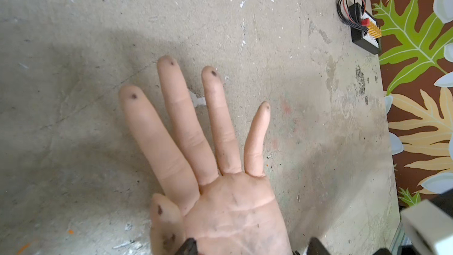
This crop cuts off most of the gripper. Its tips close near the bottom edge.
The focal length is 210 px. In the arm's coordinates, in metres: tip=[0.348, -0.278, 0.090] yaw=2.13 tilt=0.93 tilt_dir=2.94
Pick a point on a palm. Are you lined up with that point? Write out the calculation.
Palm: at (232, 224)
Going straight down, the gripper lands at: (215, 233)
Offset right in the image ≈ 0.012 m
Offset up in the image ≈ 0.003 m
Image right, in the arm's axes = (cos(yaw), sin(yaw)) = (cos(2.13), sin(2.13)) = (-0.531, 0.848)
Image up, in the arm's axes = (-sin(yaw), cos(yaw)) = (-0.848, -0.531)
Move = offset right × image right + offset up × image up = 0.012 × (-0.531, 0.848) + 0.003 × (-0.848, -0.531) = (-0.009, 0.009) m
New position = tip + move = (0.348, -0.278) + (-0.009, 0.009) = (0.339, -0.269) m
Length of the move = √((-0.009)² + 0.009²) = 0.013 m
Lined up (within 0.02 m)? 0.013 < 0.02, so yes
